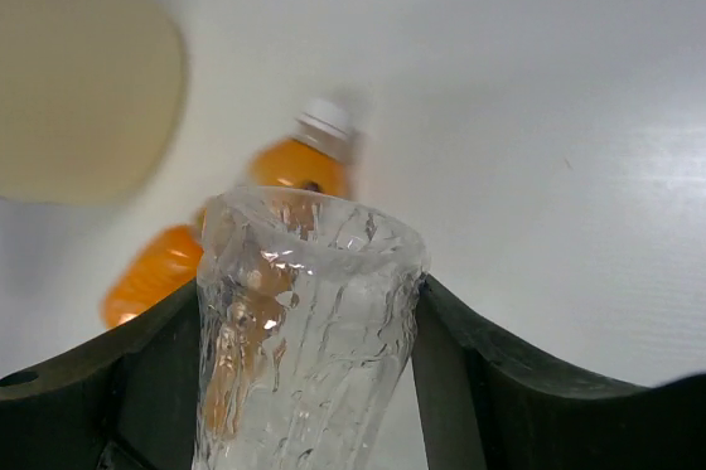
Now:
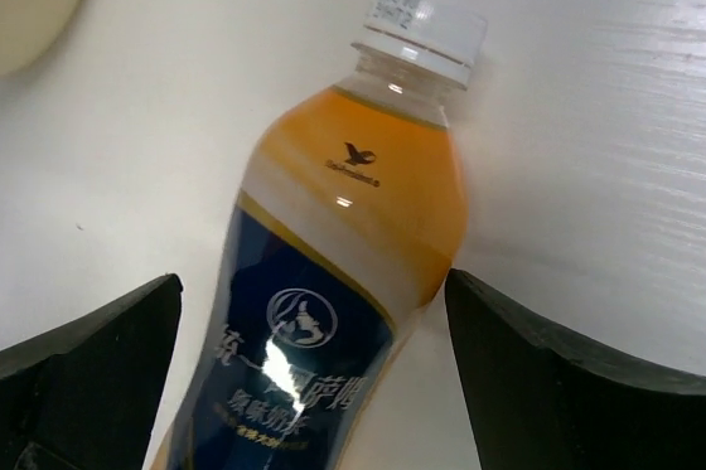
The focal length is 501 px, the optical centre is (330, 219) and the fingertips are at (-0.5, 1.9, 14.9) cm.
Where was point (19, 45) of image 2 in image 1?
[122, 176]
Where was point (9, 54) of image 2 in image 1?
[116, 182]
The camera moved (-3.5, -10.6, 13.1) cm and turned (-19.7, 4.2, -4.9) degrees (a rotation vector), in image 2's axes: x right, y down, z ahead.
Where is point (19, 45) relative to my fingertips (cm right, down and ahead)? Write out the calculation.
Same point in image 1: (122, 176)
Lens distortion: small
With the camera's turn undone = (122, 176) rotated by (19.7, -4.2, 4.9) degrees = (66, -39)
Disparity in y = -39 - 45 = -84 px
Pixels from centre = -39 - 219 = -258 px
Depth = (focal length × move down - pixels from centre × move ahead) / disparity = (501 × (-10.6) - (-258) × 13.1) / (-84) = (-5310.6 - (-3379.8)) / (-84) = -1930.8 / (-84) = 23.0 cm
Right of the camera ≈ -14.5 cm
Down from the camera ≈ -8.1 cm
From the fingertips = (right, down, depth) - fingertips = (-14.5, -8.1, 23.0) - (-0.5, 1.9, 14.9) = (-14.0, -10.0, 8.1) cm
Would the fingertips close on that exact spot? no
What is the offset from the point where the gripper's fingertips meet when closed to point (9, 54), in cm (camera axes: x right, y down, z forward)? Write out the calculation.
Same point in image 1: (116, 182)
Lens distortion: small
With the camera's turn undone = (116, 182) rotated by (19.7, -4.2, 4.9) degrees = (59, -32)
Disparity in y = -32 - 54 = -86 px
Pixels from centre = -32 - 219 = -251 px
Depth = (focal length × move down - pixels from centre × move ahead) / disparity = (501 × (-10.6) - (-251) × 13.1) / (-86) = (-5310.6 - (-3288.1)) / (-86) = -2022.5 / (-86) = 23.5 cm
Right of the camera ≈ -15.3 cm
Down from the camera ≈ -7.8 cm
From the fingertips = (right, down, depth) - fingertips = (-15.3, -7.8, 23.5) - (-0.5, 1.9, 14.9) = (-14.8, -9.7, 8.6) cm
Would the fingertips close on that exact spot? no
